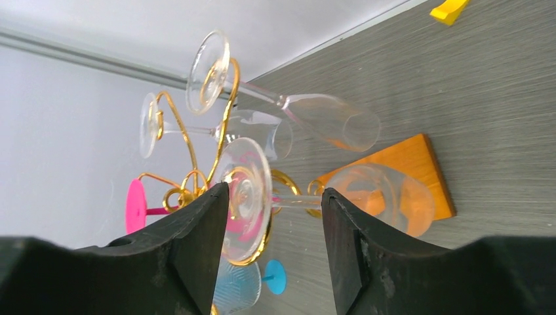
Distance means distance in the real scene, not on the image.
How far does point (374, 51) sit from point (408, 85)?

~9.7 centimeters

Taking depth into account, what's the distance between point (534, 100) and point (440, 84)?

~11.0 centimeters

Depth reading at point (374, 51)?

~49.4 centimeters

Which is farther away in this picture, point (440, 84) or point (534, 100)?

point (440, 84)

camera to point (398, 19) distance pls

~46.3 centimeters

